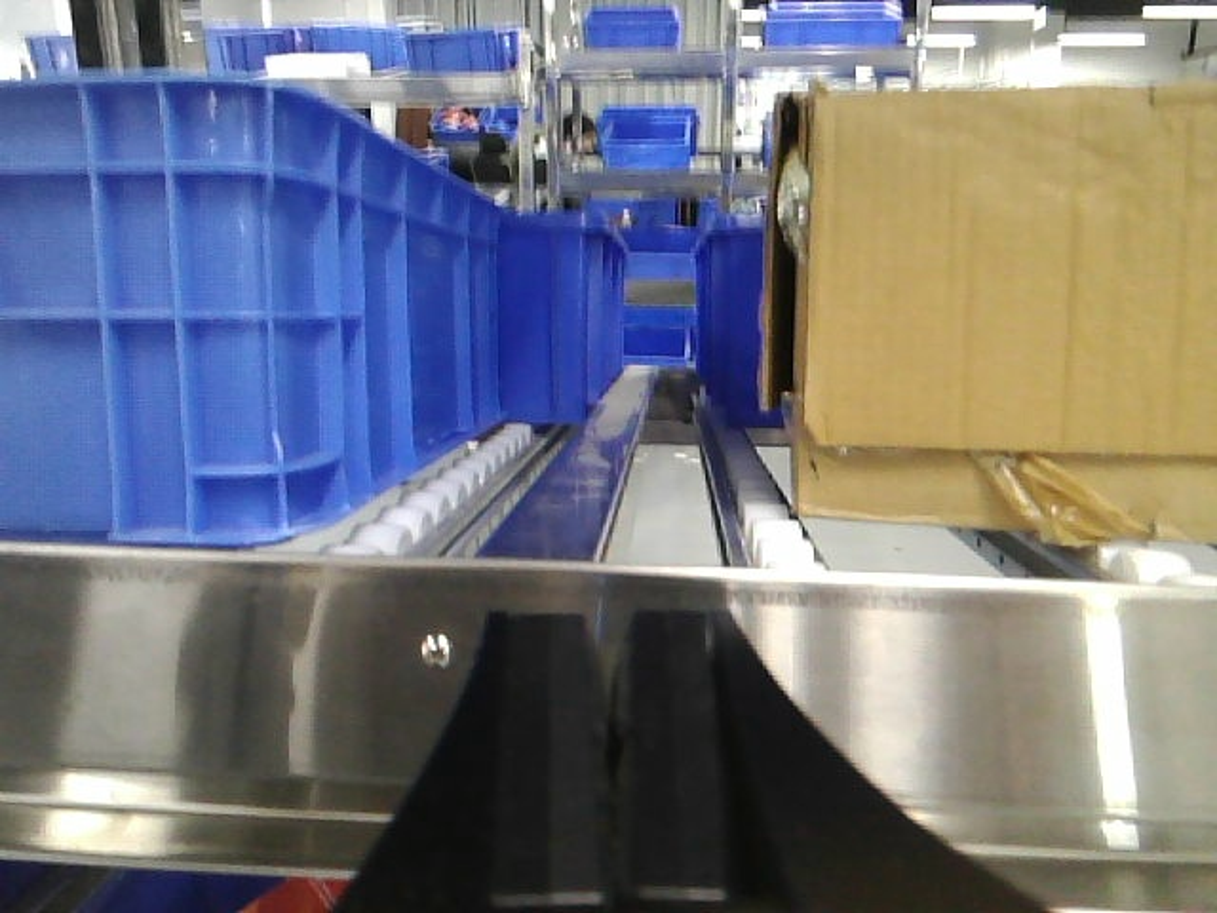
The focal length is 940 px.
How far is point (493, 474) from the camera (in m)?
0.58
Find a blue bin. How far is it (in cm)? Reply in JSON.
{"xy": [733, 246], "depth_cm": 73.3}
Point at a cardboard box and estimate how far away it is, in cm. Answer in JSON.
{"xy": [999, 290], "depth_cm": 39.5}
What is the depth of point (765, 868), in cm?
7.1
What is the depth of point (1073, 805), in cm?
25.8
